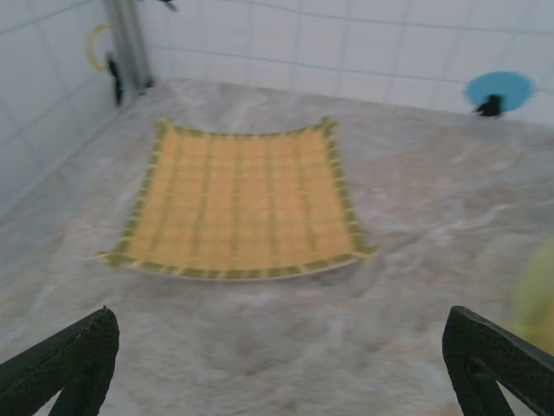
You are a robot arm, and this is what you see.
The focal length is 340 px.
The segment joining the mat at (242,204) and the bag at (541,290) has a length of 0.27 m.
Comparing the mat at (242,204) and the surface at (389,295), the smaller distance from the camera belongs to the surface at (389,295).
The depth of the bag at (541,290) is 0.28 m.
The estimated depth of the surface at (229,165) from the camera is 0.39 m.
